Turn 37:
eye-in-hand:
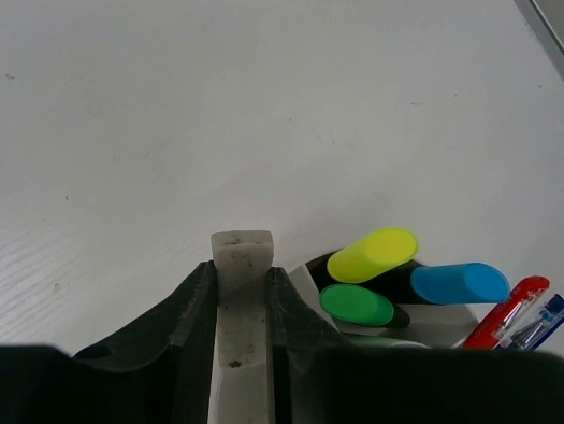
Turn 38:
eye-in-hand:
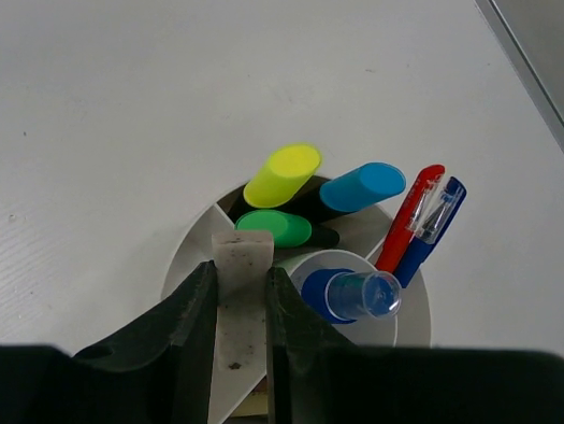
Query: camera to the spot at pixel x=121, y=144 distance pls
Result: 26.6 centimeters
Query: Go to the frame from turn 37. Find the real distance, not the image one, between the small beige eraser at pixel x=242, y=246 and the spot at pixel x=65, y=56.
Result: 19.8 centimeters
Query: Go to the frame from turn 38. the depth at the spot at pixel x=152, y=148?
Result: 27.4 centimeters
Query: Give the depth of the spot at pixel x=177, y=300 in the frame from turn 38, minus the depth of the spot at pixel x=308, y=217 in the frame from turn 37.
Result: -19.0 centimeters
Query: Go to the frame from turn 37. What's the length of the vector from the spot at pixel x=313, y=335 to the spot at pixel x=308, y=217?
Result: 21.1 centimeters
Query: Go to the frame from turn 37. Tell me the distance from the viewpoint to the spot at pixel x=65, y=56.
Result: 25.4 centimeters
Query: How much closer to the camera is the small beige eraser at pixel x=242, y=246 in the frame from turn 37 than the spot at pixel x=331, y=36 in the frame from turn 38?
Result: 21.8 centimeters
